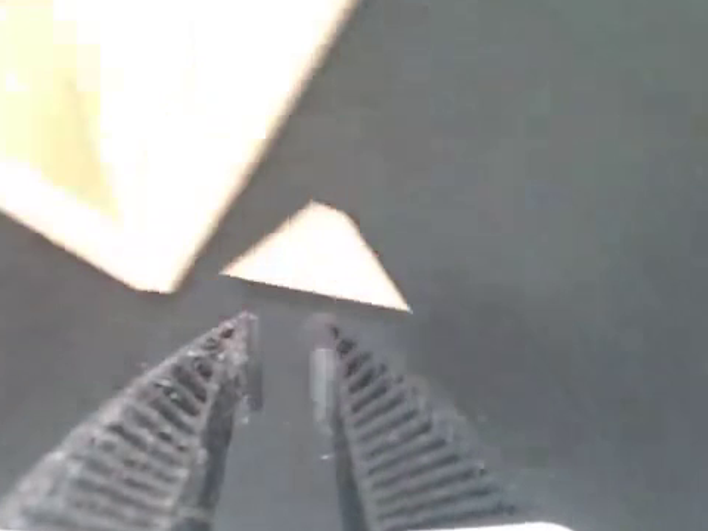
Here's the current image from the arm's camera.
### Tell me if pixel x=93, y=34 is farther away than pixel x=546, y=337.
No

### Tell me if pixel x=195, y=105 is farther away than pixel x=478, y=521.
Yes

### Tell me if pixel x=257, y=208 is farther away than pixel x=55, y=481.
Yes

